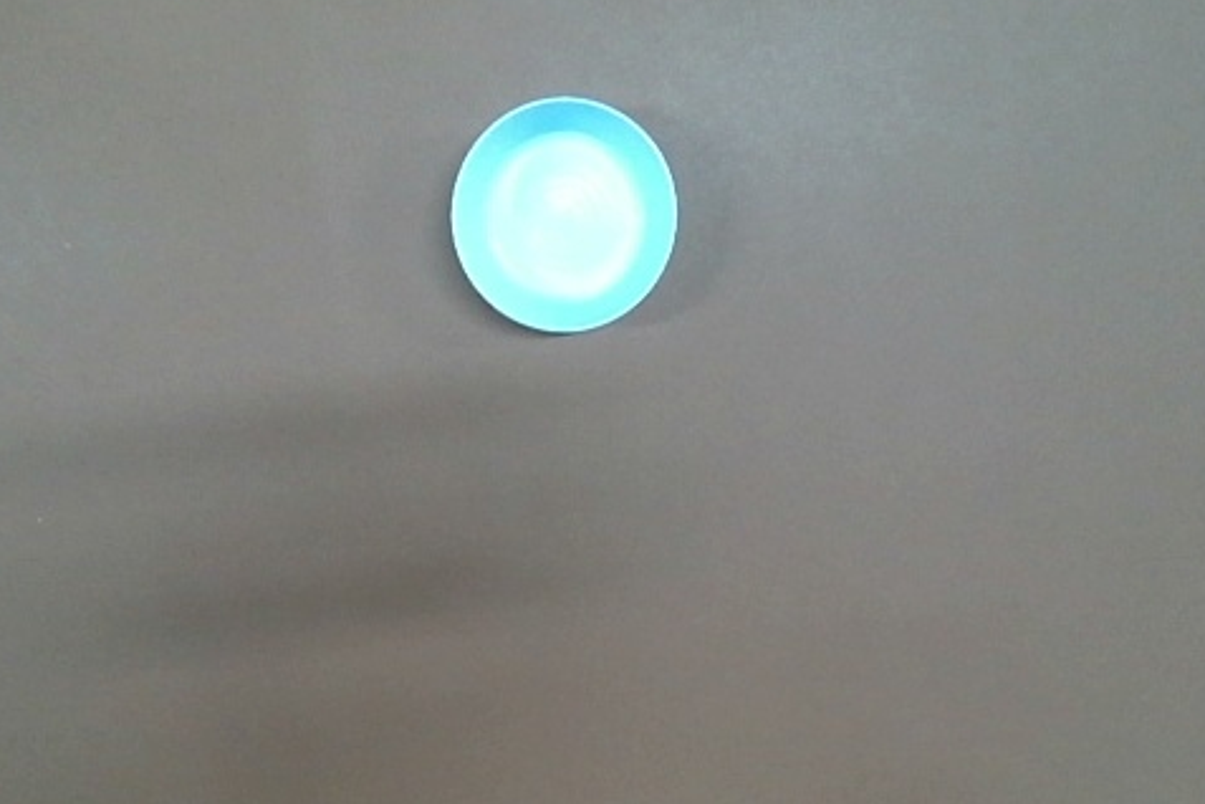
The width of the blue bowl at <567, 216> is 12.4 centimeters.
